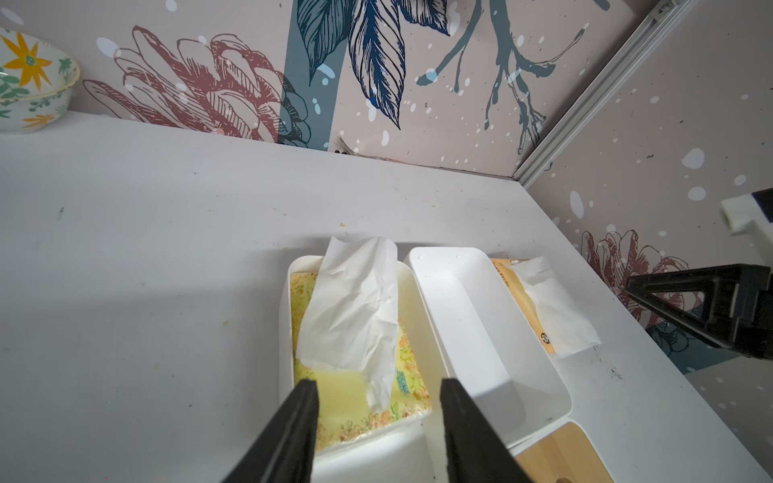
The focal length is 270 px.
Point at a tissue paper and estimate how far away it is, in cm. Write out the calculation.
Position in the image: (347, 334)
Endpoints: (304, 315), (398, 326)
Apparent size = sqrt((398 - 304)^2 + (326 - 315)^2) = 95 px
True size ≈ 7.7 cm
Depth = focal length * true size / apparent size = 270 * 7.7 / 95 = 21.9 cm
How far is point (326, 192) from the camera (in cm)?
39.6
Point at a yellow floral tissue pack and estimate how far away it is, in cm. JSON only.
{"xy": [347, 421], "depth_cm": 17.9}
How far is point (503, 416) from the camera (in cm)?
28.6
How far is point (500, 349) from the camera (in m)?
0.334
